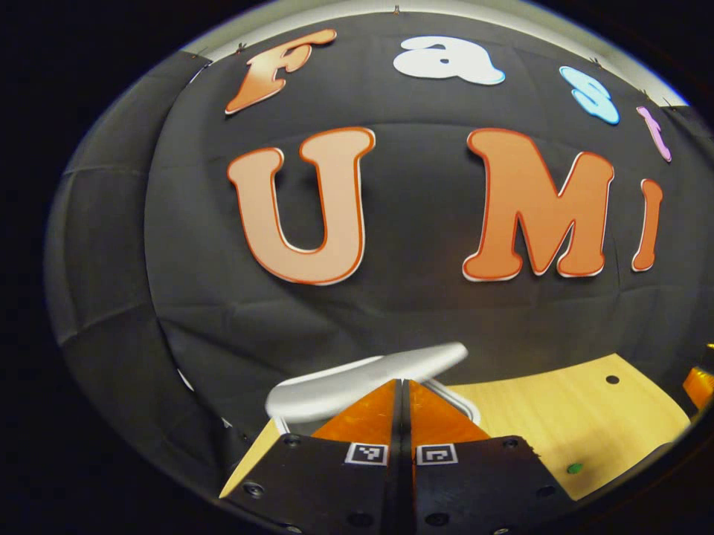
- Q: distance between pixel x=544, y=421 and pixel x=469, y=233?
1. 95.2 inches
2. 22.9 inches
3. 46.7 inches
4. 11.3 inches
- 2
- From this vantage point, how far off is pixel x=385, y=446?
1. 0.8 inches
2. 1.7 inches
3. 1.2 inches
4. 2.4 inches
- 4
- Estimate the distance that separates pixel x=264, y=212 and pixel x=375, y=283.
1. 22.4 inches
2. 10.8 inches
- 2
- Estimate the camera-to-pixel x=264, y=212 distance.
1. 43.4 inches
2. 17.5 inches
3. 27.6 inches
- 2
